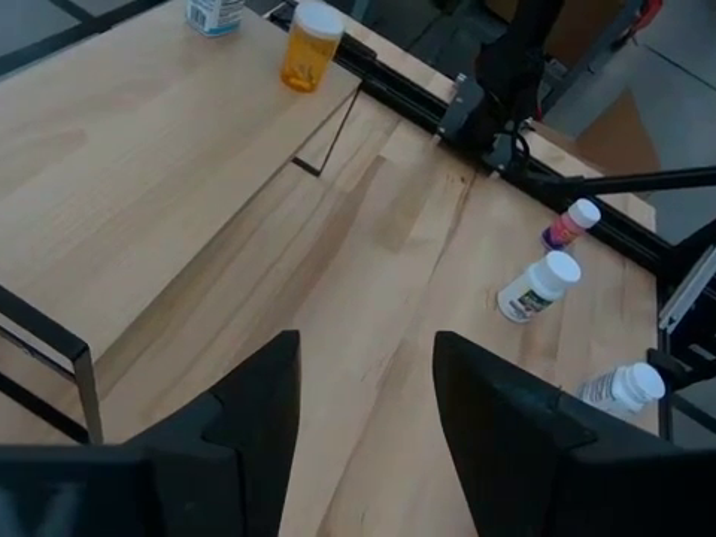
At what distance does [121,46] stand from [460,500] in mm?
510

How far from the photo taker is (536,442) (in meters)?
0.066

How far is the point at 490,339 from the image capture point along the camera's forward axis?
584mm

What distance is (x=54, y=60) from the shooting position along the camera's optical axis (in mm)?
365

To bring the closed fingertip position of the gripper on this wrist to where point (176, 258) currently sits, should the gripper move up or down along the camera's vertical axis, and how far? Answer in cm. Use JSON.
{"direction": "up", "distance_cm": 2.6}

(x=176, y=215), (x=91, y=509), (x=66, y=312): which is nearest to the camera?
(x=91, y=509)

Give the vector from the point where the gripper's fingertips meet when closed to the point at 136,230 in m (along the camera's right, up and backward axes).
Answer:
(-0.151, 0.045, -0.203)

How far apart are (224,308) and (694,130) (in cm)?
402.8

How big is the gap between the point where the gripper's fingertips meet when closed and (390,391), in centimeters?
39.9

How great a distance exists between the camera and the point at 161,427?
62 millimetres

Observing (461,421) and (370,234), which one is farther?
(370,234)

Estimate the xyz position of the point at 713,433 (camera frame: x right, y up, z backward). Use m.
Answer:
(1.453, -0.675, -2.041)

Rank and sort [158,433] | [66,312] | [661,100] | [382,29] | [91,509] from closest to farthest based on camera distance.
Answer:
[91,509]
[158,433]
[66,312]
[382,29]
[661,100]

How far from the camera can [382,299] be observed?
555mm

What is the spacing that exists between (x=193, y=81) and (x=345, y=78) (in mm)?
164

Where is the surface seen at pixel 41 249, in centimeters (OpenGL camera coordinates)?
(-19.2, 1.1, -27.9)

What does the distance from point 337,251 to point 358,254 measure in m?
0.026

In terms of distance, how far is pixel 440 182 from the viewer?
2.345ft

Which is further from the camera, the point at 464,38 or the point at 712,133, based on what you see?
the point at 712,133

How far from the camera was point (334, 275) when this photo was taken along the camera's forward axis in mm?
547

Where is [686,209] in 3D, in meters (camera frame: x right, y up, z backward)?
(1.667, 0.300, -2.538)

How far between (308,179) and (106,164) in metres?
0.309

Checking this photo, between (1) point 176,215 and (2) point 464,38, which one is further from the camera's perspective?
(2) point 464,38

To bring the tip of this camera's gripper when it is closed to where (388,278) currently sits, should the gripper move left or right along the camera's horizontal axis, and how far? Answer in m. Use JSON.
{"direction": "right", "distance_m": 0.031}

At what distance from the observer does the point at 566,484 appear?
0.060 metres

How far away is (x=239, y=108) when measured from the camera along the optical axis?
417 millimetres

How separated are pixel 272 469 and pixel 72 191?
0.304 m
